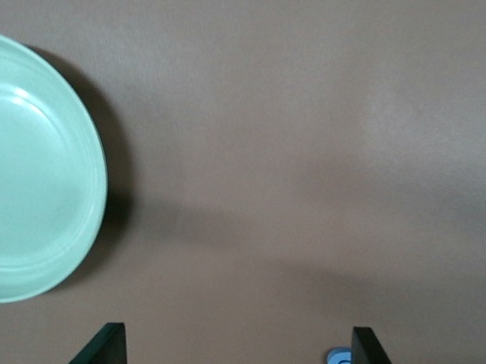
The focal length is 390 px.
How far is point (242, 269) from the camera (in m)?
0.303
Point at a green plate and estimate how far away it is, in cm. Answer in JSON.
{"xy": [26, 170], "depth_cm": 29.3}
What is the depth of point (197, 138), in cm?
28.6
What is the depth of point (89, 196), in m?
0.288
